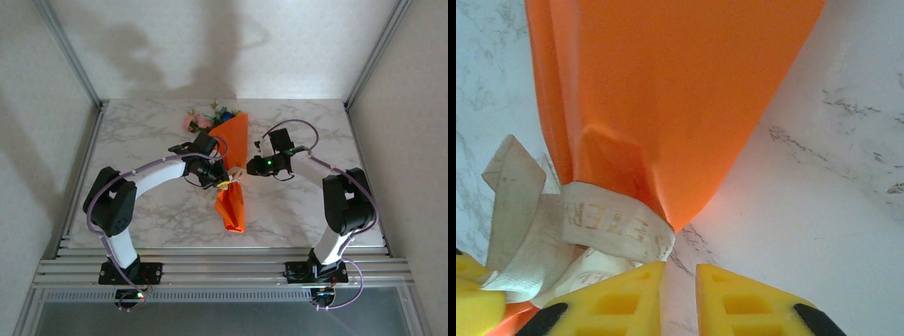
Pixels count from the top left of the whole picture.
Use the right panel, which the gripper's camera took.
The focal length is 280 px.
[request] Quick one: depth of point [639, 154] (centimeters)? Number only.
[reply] 10.3
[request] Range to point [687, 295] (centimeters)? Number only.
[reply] 17.2
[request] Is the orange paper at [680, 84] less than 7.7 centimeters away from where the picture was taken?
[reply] No.
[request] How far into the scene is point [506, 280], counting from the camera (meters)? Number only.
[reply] 0.119
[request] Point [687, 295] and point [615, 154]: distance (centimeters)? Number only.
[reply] 11.3
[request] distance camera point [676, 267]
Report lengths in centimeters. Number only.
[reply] 17.6
